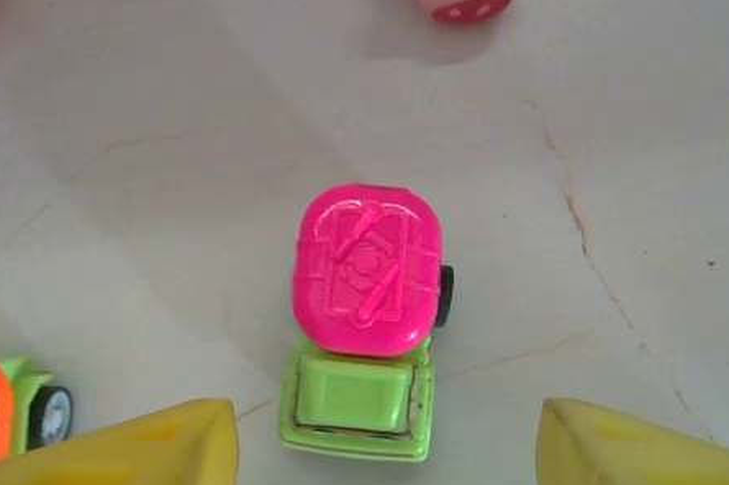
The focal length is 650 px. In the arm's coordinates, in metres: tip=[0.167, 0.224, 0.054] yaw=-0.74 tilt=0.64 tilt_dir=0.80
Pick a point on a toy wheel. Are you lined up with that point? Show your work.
Toy wheel: pixel (51, 405)
Going straight down, the gripper lands at: (389, 421)
Offset right in the image ≈ -0.066 m
Offset up in the image ≈ -0.001 m
Image right, in the arm's axes = (cos(yaw), sin(yaw)) = (cos(-0.74), sin(-0.74)) = (0.738, -0.674)
Image up, in the arm's axes = (-sin(yaw), cos(yaw)) = (0.674, 0.738)
Move = offset right * image right + offset up * image up = -0.066 * (0.738, -0.674) + (-0.001) * (0.674, 0.738) = (-0.049, 0.044) m
New position = tip + move = (0.167, 0.224) + (-0.049, 0.044) = (0.118, 0.268) m
Length of the move = sqrt((-0.049)^2 + 0.044^2) = 0.066 m
Lined up (within 0.02 m)? 0.066 >= 0.02, so no
